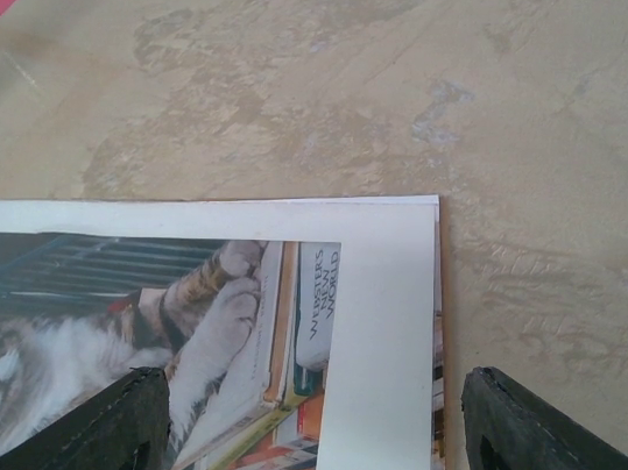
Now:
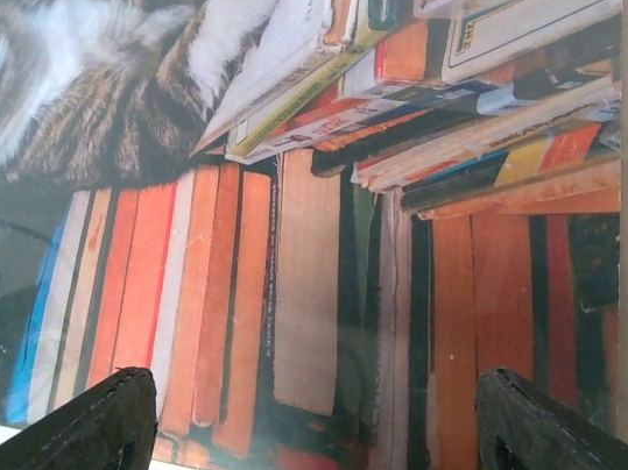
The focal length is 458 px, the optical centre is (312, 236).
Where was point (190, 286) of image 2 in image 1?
out of view
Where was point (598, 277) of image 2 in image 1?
out of view
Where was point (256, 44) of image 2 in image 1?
[216, 392]
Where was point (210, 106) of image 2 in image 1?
[181, 439]
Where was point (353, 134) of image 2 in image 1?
out of view
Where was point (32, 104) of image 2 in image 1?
[35, 415]
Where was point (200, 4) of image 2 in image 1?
[177, 350]
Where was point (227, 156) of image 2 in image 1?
out of view
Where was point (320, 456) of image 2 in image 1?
out of view
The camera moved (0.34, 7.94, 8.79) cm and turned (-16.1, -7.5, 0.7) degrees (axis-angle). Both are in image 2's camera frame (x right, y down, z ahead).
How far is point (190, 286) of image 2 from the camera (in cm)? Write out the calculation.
Match in image 1: out of view, so can't triangulate
Depth by eye ≈ 14.5 cm
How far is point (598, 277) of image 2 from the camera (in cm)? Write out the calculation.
Match in image 1: out of view, so can't triangulate
Depth by eye ≈ 11.2 cm
